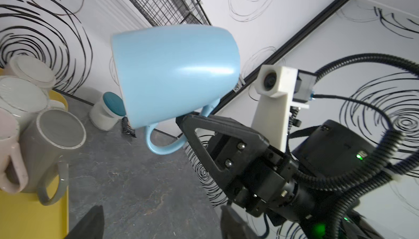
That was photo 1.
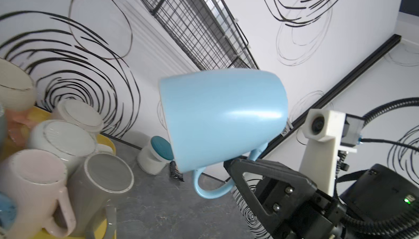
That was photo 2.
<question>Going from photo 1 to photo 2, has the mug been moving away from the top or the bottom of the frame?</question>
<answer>the top</answer>
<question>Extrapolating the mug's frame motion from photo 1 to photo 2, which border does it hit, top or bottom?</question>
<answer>bottom</answer>
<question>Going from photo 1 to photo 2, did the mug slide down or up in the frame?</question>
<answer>down</answer>
